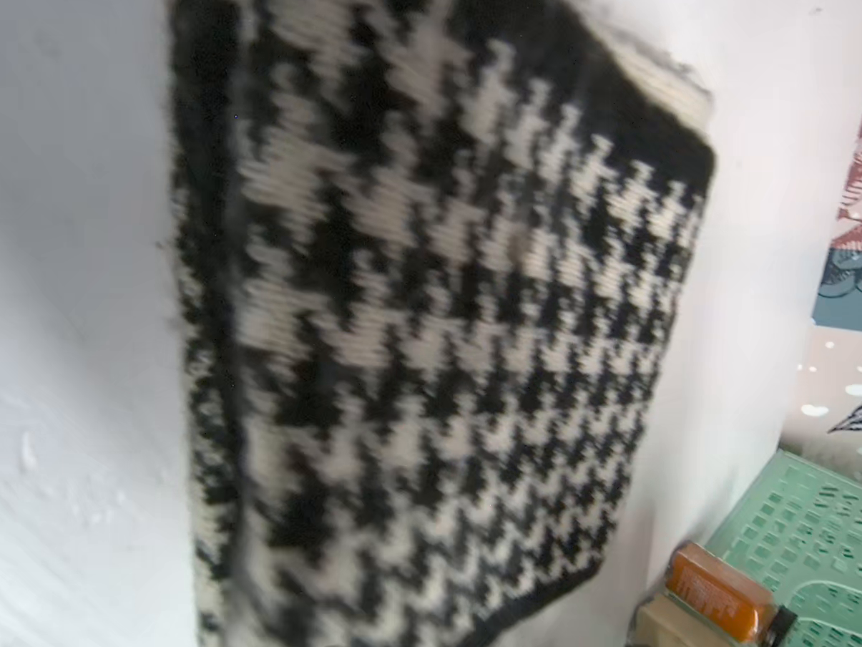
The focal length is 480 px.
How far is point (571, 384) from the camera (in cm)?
16.3
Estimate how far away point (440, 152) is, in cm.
10.1
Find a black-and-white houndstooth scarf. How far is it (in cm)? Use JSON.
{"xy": [438, 182], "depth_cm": 10.3}
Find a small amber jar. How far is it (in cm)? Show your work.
Position in the image: (720, 591)
Edge pixels: (713, 622), (745, 574)
Size in pixels = √((745 − 713)² + (622 − 574)²) = 58 px
Real size ≈ 5.0 cm
Depth = focal length × real size ÷ size in pixels = 480 × 5.0 ÷ 58 = 41.4 cm
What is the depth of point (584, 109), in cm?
12.7
